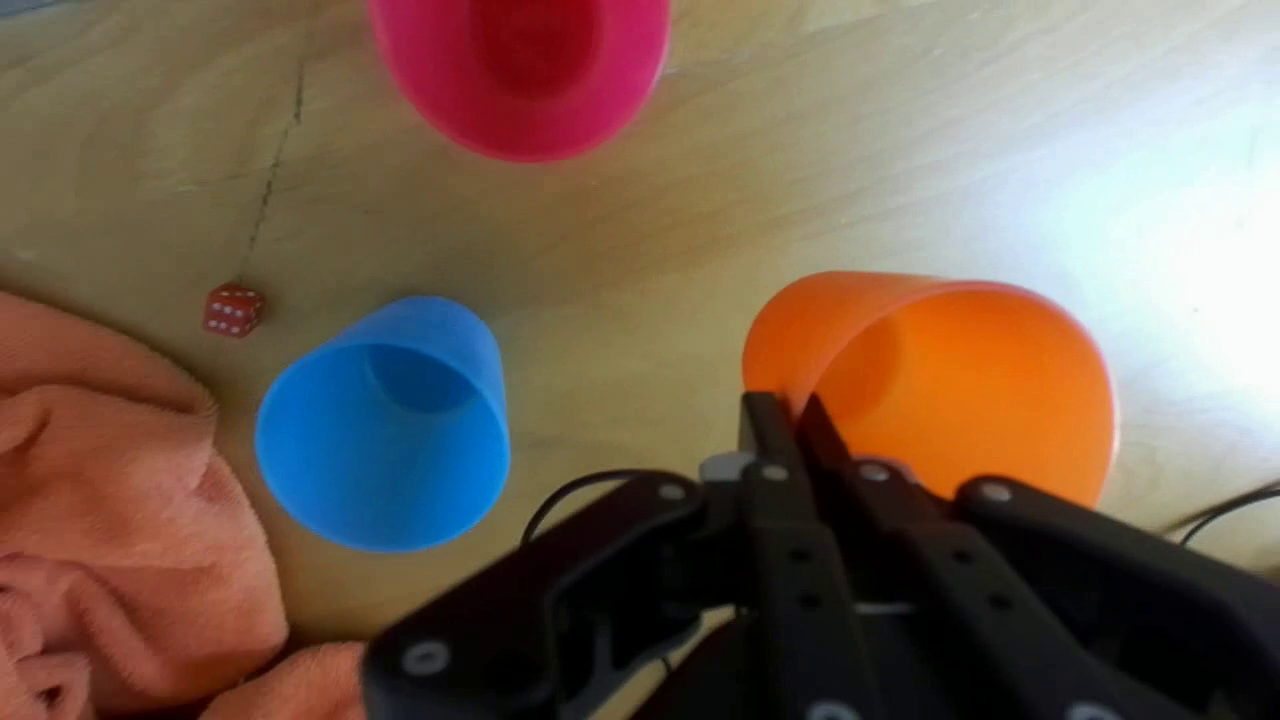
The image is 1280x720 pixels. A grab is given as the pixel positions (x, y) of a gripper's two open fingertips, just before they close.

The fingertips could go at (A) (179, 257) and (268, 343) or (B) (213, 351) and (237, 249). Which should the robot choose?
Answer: B

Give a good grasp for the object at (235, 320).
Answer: [[222, 364], [231, 238]]

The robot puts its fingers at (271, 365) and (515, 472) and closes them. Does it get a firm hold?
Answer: Yes

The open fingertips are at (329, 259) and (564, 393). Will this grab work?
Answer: No

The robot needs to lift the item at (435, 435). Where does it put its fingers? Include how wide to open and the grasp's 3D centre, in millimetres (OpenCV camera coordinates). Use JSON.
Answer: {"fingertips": [[274, 358], [521, 461]], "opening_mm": 90, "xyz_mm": [-84, 17, 256]}

